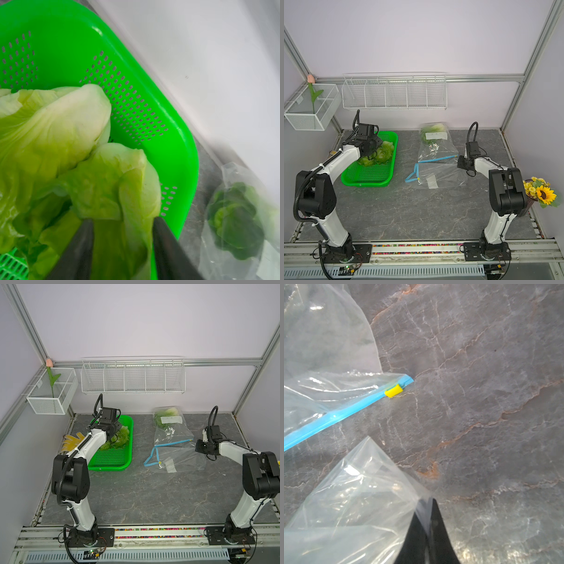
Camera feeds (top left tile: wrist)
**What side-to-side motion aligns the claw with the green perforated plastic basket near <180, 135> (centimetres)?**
Right 8.2 cm

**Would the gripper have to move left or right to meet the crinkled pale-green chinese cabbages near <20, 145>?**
Left

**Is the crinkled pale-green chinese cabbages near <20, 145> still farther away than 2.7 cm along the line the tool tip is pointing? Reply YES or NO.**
YES

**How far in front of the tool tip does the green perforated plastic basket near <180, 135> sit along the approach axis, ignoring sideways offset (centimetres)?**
Approx. 13.1 cm

